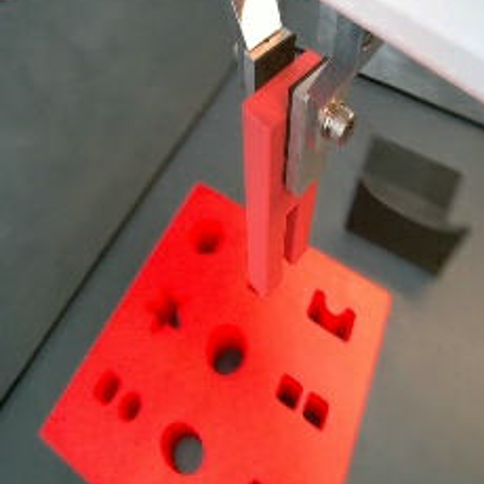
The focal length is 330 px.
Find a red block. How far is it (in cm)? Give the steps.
Location: (289, 415)
Opposite edges: (114, 315), (350, 453)
Apparent span = √((350 − 114)² + (453 − 315)²) = 273 px
True span ≈ 22.8 cm
Distance from the camera = focal length × true span / apparent span = 330 × 22.8 / 273 = 27.6 cm
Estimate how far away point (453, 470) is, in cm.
30.2
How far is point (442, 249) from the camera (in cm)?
35.9
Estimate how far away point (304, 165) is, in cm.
13.6
